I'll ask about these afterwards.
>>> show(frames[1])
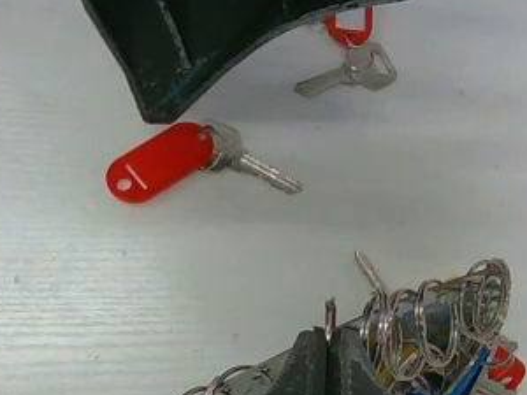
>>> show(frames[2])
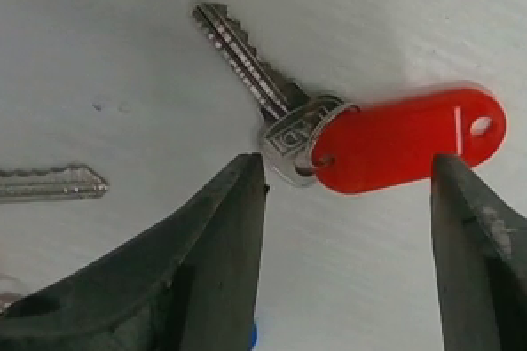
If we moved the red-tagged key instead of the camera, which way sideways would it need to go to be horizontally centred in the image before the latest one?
right

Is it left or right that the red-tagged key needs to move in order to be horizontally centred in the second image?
left

